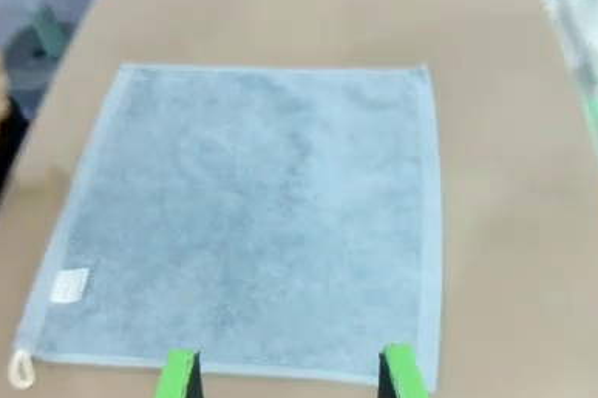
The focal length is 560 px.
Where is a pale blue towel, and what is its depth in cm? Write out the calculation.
Position in the image: (261, 218)
Opposite edges: (66, 204), (440, 230)
Span in the image = sqrt((440 - 66)^2 + (230 - 204)^2) = 375 px
Real span ≈ 34.8 cm
Distance = focal length * real span / span in the image = 560 * 34.8 / 375 = 52.0 cm
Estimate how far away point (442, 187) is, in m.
0.50
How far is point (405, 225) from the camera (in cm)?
47.7
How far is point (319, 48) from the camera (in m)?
0.60
